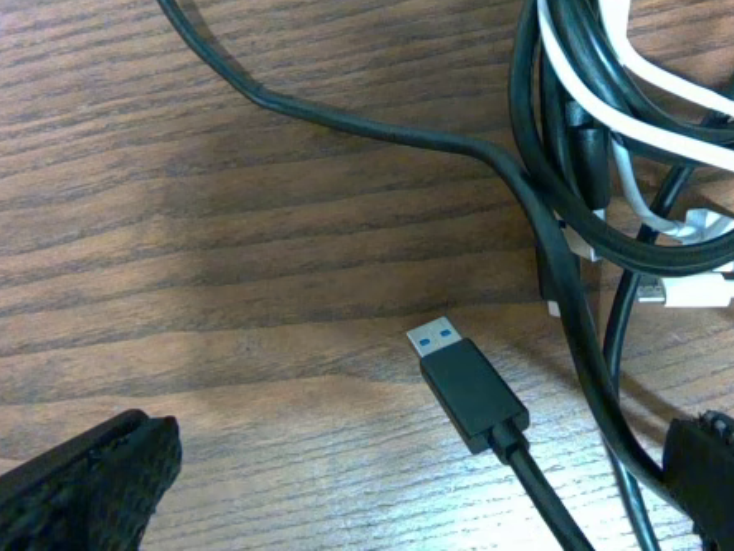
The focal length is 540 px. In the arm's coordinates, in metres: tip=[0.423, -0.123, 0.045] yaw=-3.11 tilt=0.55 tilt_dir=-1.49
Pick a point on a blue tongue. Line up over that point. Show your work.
Blue tongue: at (425, 341)
Going straight down, the gripper lands at: (427, 394)
Offset right in the picture ≈ -0.001 m
Offset up in the picture ≈ 0.015 m
Picture right, in the arm's axes = (cos(yaw), sin(yaw)) = (cos(-3.11), sin(-3.11)) = (-1.000, -0.032)
Picture up, in the arm's axes = (-sin(yaw), cos(yaw)) = (0.032, -1.000)
Move = offset right × picture right + offset up × picture up = -0.001 × (-1.000, -0.032) + 0.015 × (0.032, -1.000) = (0.001, -0.015) m
New position = tip + move = (0.423, -0.123) + (0.001, -0.015) = (0.424, -0.138) m
Length of the move = √(0.001² + (-0.015)²) = 0.015 m
Already lined up (within 0.02 m)? 0.015 < 0.02, so yes
